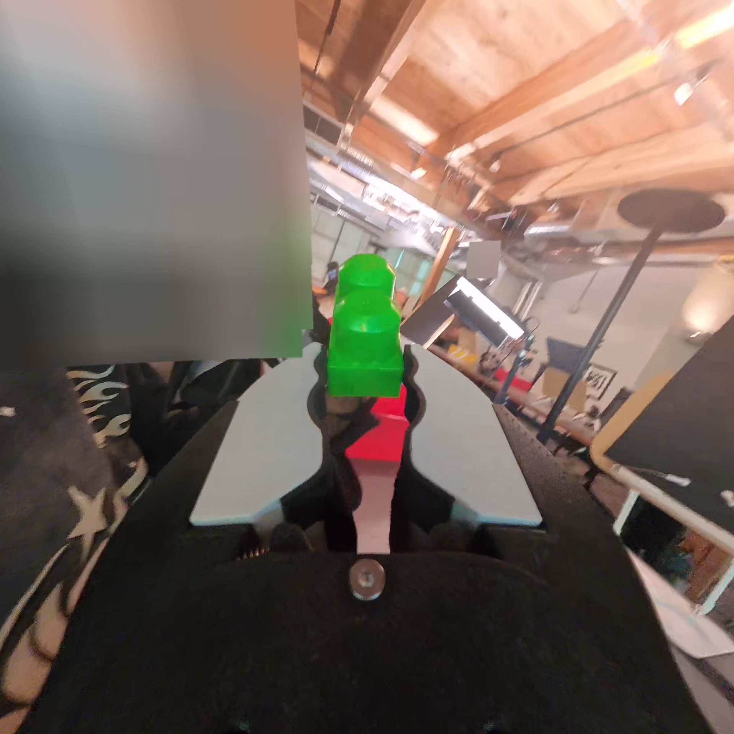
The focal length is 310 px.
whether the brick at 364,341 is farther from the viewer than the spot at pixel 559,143 No.
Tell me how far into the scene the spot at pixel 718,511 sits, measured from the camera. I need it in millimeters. About 463 mm.
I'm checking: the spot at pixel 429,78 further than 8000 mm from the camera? No.
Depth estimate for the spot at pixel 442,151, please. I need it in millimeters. 4239 mm or so.
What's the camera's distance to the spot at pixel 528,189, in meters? The spot at pixel 528,189 sits about 4.333 m away.
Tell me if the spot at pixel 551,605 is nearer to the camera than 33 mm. No.
